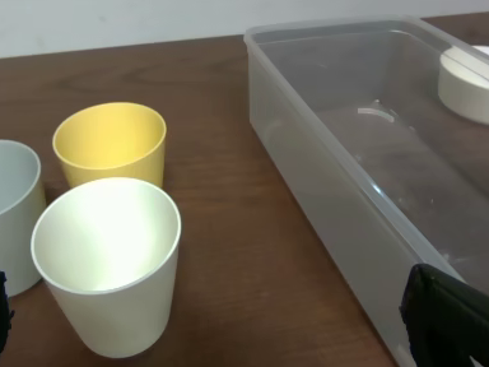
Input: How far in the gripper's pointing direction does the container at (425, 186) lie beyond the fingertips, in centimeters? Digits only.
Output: 23.2
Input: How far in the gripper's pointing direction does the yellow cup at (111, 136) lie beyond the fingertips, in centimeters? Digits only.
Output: 21.5
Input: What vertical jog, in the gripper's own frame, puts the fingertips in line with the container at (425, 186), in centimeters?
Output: 11.9 down
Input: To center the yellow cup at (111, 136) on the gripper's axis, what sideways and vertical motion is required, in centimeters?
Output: 6.6 left; 6.3 down
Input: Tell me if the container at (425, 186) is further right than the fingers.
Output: Yes.
